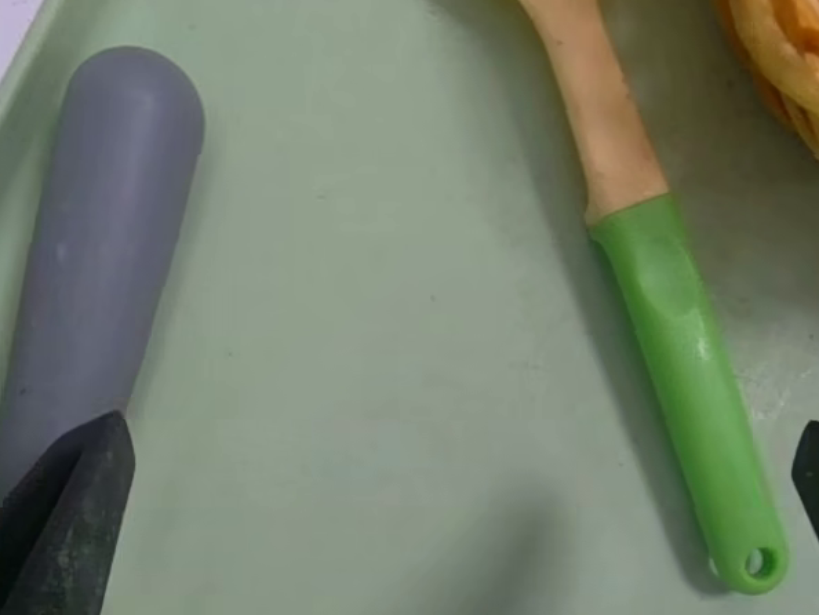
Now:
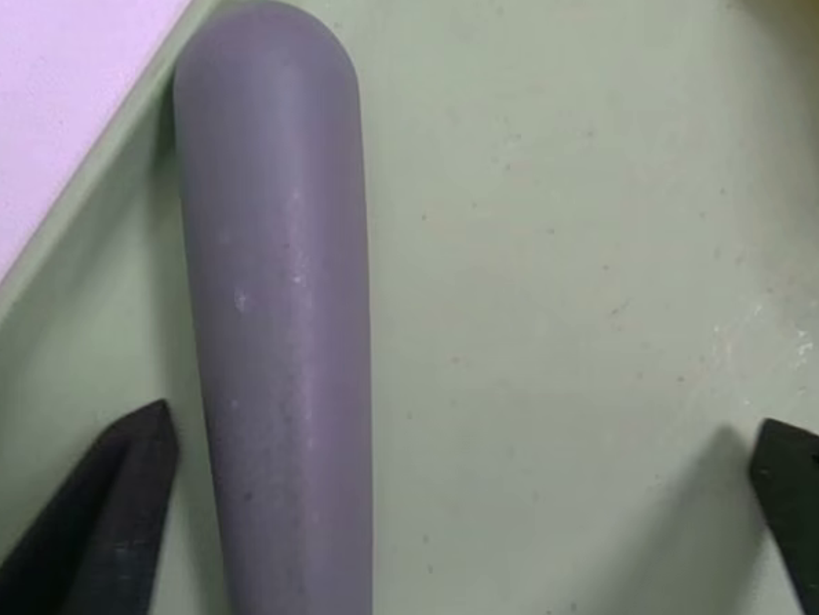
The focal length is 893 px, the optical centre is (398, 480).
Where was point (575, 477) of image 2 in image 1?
[362, 379]
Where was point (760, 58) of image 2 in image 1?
[460, 49]
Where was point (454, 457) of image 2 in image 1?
[268, 375]
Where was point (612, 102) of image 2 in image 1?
[353, 94]
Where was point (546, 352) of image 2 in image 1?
[327, 288]
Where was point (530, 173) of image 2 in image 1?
[297, 154]
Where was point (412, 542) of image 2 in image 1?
[245, 443]
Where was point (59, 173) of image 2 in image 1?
out of view
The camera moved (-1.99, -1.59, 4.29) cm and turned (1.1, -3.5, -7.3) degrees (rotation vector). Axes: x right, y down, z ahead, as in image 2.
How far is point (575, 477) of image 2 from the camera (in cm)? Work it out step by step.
Match in image 1: (362, 379)
Lens distortion: small
With the camera's turn undone = (362, 379) rotated by (-1.1, 3.5, 7.3) degrees = (428, 396)
Parallax in x = 428 − 575 = -147 px
Pixels from centre = 428 − 398 = 30 px
Depth = (focal length × move right − pixels from centre × move ahead) / parallax = (893 × (-1.99) − 30 × 4.29) / (-147) = (-1777.07 − 128.7) / (-147) = -1905.77 / (-147) = 13.0 cm
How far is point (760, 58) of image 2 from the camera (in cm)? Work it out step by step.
Match in image 1: (460, 49)
Lens distortion: small
With the camera's turn undone = (460, 49) rotated by (-1.1, 3.5, 7.3) degrees = (567, 81)
Parallax in x = 567 − 760 = -193 px
Pixels from centre = 567 − 398 = 169 px
Depth = (focal length × move right − pixels from centre × move ahead) / parallax = (893 × (-1.99) − 169 × 4.29) / (-193) = (-1777.07 − 725.01) / (-193) = -2502.08 / (-193) = 13.0 cm
